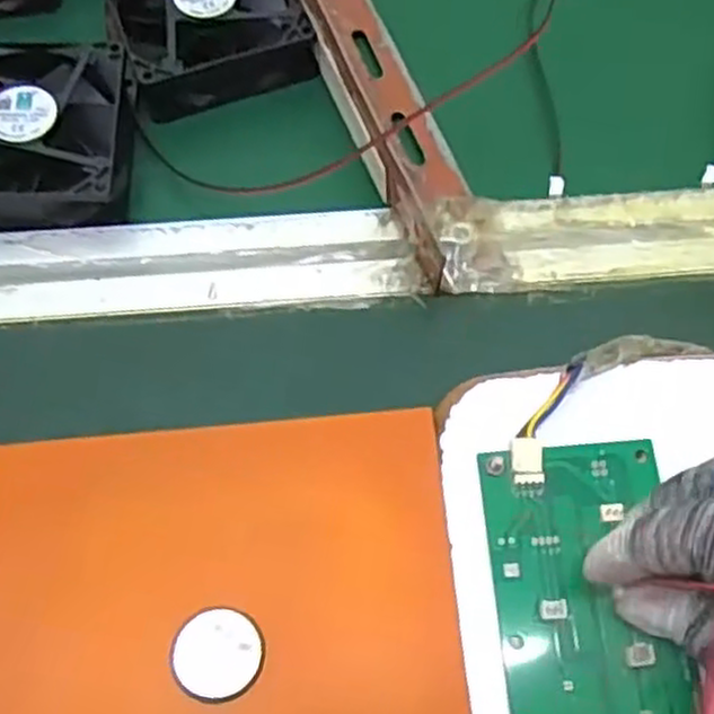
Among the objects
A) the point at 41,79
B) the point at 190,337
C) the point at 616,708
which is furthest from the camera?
the point at 41,79

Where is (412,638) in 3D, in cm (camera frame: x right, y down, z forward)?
(1.9, 9.6, 27.6)

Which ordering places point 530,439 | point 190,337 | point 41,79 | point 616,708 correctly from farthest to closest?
point 41,79 → point 190,337 → point 530,439 → point 616,708

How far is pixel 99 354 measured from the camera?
34.0 centimetres

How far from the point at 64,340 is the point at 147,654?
0.442ft

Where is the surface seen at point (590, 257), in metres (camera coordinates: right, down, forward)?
(0.100, -0.042, 0.355)

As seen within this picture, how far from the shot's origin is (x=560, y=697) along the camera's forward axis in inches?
10.50

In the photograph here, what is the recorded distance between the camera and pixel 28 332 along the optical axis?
1.125 ft

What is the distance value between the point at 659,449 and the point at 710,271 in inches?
3.86

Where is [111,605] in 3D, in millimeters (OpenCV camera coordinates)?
(-81, 82, 276)

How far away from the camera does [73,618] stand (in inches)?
10.83

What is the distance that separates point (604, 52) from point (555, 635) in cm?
37.1

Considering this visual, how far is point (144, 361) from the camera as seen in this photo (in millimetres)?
340

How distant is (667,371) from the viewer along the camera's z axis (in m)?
0.315

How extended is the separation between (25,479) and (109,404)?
5.8cm

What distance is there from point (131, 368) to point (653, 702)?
0.230 m

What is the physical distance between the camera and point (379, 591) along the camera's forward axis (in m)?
0.282

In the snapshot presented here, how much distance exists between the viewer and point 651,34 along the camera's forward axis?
50.1 centimetres

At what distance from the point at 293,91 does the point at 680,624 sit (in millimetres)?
288

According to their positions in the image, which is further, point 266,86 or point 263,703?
point 266,86

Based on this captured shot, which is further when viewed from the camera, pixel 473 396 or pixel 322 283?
pixel 322 283

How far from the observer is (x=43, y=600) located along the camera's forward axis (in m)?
0.277

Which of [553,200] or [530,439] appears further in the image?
[553,200]
